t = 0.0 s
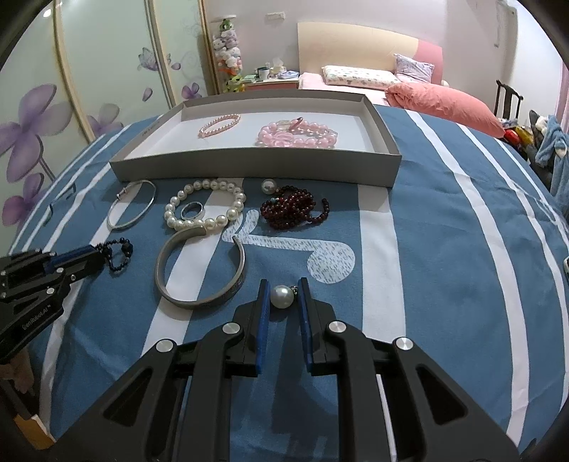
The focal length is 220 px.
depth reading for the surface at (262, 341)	0.07 m.
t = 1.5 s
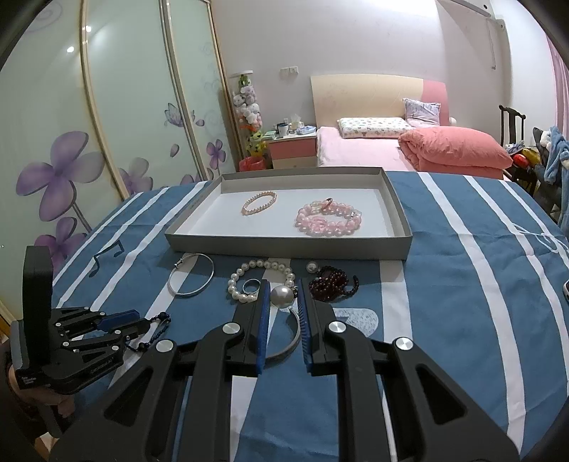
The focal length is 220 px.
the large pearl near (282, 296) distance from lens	0.12 m.
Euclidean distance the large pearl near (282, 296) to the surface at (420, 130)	1.42 m.
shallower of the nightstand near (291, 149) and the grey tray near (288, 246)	The grey tray.
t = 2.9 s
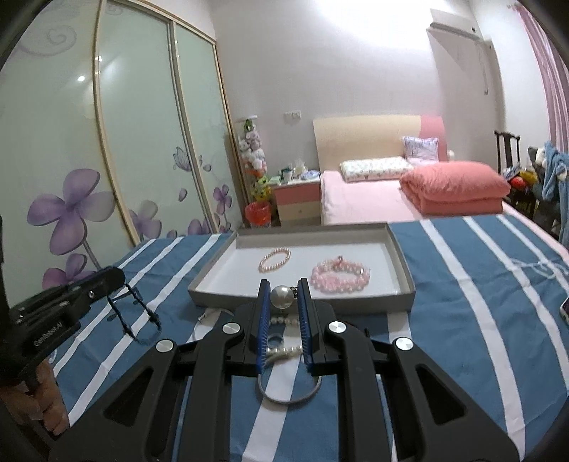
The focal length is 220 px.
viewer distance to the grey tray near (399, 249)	0.32 m.
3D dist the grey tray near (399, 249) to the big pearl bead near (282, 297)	0.27 m.
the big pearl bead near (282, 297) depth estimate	0.12 m.
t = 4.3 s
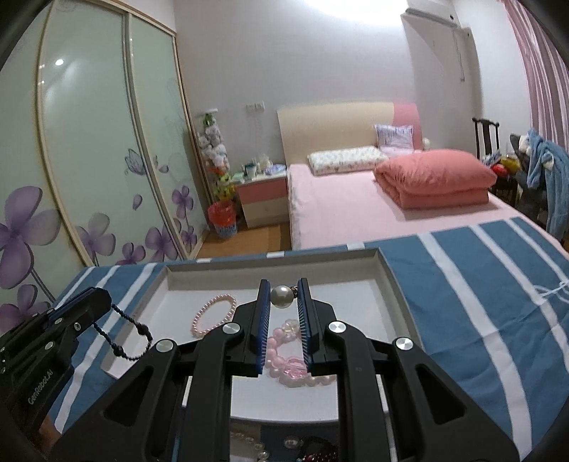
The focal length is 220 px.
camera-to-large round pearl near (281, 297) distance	0.12 m.
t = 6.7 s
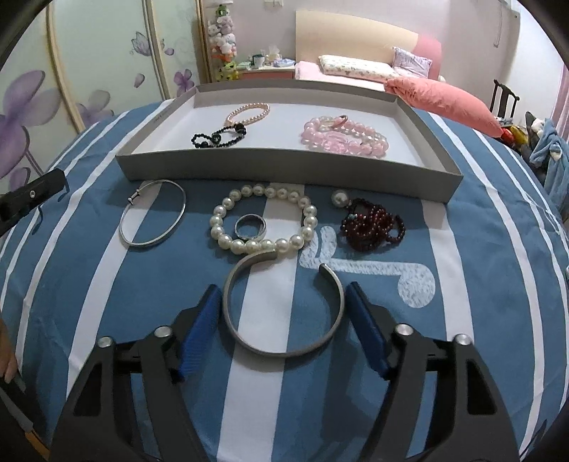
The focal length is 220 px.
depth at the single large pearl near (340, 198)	0.16 m.
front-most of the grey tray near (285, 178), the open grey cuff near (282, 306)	The open grey cuff.
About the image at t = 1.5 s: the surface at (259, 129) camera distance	2.06 m.
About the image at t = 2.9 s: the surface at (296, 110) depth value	2.04 m.
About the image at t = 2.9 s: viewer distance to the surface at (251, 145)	2.08 m.
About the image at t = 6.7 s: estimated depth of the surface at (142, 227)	0.15 m.
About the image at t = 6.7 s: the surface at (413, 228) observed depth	0.15 m.
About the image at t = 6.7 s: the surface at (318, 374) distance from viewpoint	0.10 m.
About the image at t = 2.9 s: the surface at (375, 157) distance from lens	2.04 m.
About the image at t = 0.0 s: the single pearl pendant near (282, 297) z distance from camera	0.12 m.
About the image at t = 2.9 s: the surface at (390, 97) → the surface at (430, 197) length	1.47 m.
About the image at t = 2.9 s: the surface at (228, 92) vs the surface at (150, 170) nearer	The surface at (150, 170).
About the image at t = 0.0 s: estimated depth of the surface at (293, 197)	0.16 m.
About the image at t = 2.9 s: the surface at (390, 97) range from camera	1.79 m.
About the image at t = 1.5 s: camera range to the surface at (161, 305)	0.23 m.
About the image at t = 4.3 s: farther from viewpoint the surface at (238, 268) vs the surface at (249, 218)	The surface at (249, 218).
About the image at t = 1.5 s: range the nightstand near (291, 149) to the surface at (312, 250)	1.87 m.
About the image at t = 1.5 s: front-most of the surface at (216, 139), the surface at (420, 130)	The surface at (420, 130).
